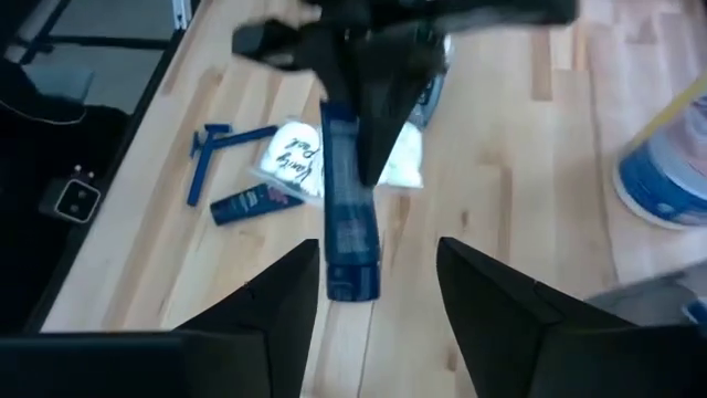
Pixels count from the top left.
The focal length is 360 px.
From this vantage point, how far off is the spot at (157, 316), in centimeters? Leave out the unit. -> 39.0
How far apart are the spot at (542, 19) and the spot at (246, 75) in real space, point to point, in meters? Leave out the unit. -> 0.446
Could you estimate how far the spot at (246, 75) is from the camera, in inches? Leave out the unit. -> 20.2
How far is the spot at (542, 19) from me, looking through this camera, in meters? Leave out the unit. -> 0.142
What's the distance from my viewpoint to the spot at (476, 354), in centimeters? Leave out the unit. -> 8.2
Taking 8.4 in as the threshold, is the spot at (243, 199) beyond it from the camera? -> yes
